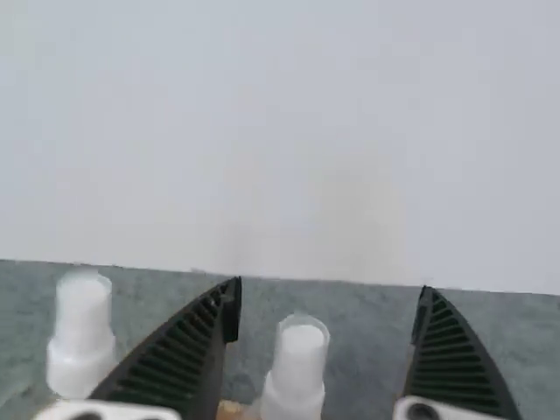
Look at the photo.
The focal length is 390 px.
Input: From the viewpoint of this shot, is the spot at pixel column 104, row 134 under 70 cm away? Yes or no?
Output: yes
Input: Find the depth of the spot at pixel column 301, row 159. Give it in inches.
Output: 12.7
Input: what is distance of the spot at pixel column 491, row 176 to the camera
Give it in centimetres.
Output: 34.4
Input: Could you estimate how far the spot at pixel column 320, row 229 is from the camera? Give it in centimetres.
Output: 37.7
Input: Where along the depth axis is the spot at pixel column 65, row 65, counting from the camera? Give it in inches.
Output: 11.0
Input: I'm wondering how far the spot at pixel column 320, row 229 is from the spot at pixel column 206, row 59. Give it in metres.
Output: 0.183
